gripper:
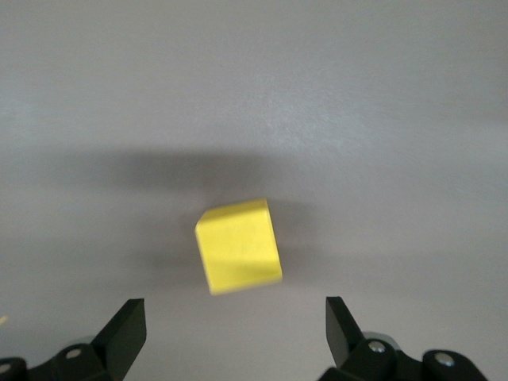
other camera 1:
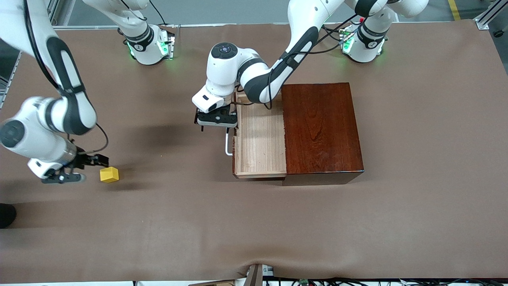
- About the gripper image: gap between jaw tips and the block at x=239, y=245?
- About 0.04 meters straight-line.
